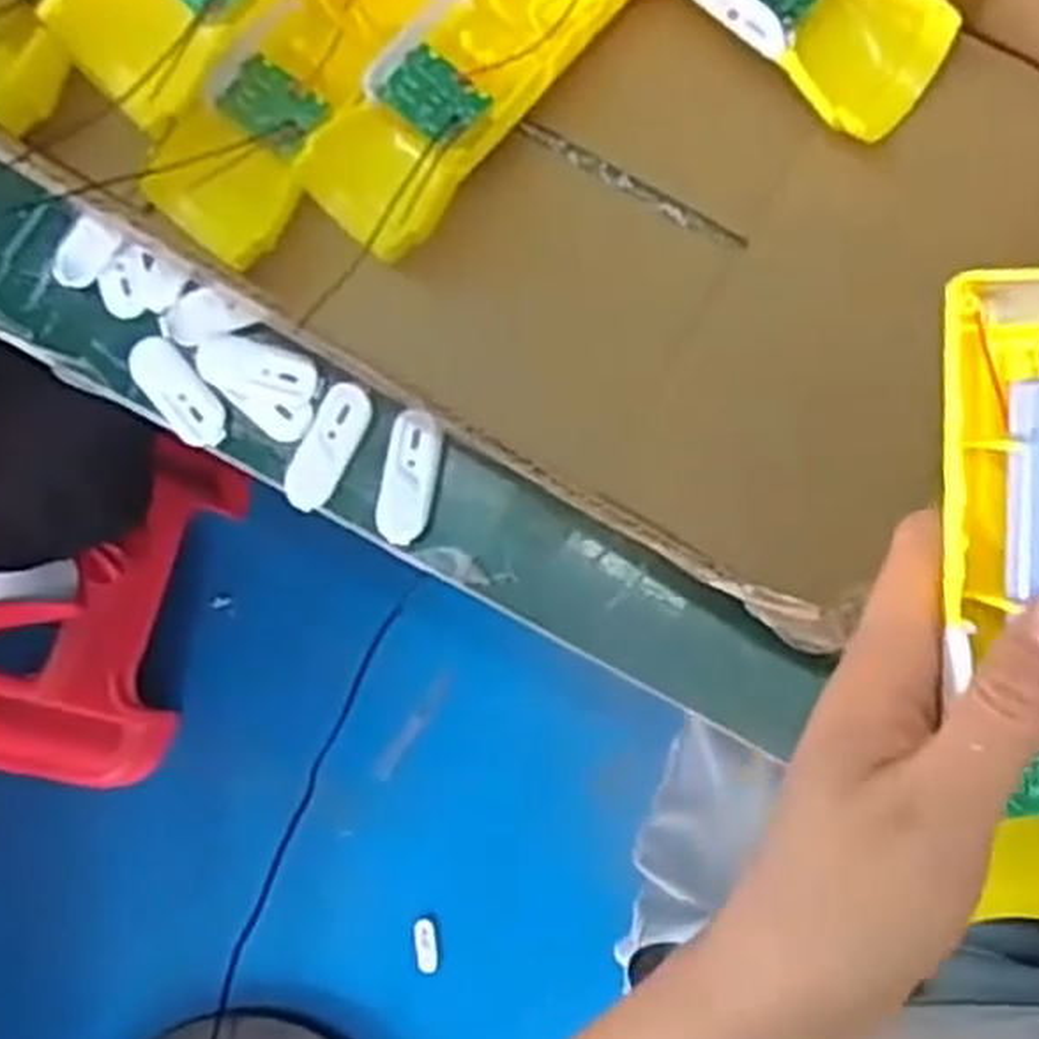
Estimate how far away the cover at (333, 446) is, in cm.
45.9
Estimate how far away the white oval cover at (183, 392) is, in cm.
46.7
